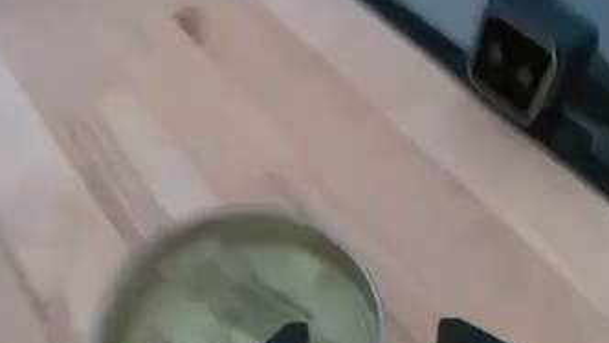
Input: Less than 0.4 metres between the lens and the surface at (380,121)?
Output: yes
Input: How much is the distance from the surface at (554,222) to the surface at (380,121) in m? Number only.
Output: 0.097
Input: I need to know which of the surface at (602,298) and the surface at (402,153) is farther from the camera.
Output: surface at (402,153)
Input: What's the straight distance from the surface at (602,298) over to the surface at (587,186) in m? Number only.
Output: 0.057
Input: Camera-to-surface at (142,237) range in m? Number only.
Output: 0.274
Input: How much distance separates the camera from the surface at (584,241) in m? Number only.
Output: 0.254
